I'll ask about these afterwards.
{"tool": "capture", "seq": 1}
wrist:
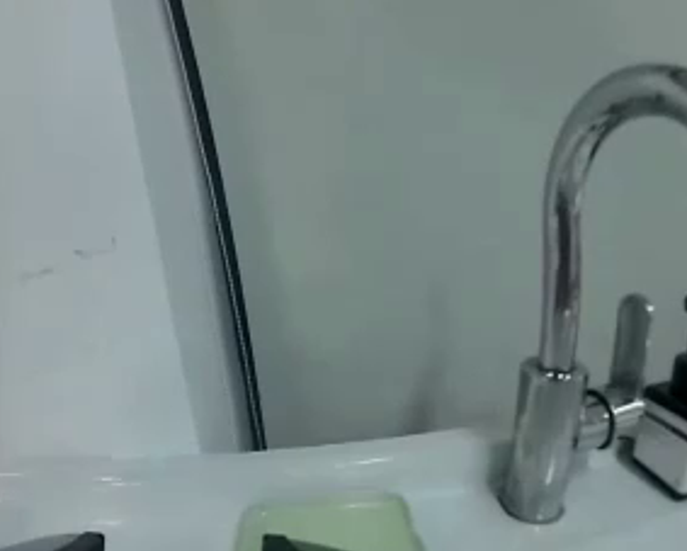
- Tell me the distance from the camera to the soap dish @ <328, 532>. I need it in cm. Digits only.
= 22.1
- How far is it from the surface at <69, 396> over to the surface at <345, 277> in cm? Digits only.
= 31.6
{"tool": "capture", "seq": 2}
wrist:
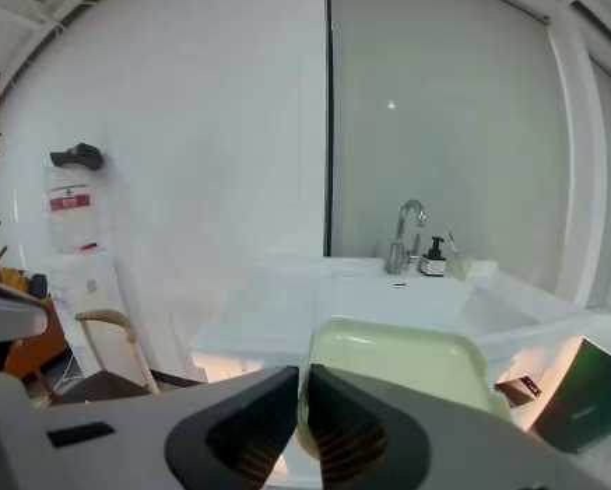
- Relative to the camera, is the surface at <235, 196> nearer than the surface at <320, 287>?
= No
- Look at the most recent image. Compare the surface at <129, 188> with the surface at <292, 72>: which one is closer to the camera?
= surface at <292, 72>
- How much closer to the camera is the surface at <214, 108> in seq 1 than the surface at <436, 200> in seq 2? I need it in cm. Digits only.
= 45.2
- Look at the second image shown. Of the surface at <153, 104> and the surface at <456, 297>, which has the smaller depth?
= surface at <456, 297>
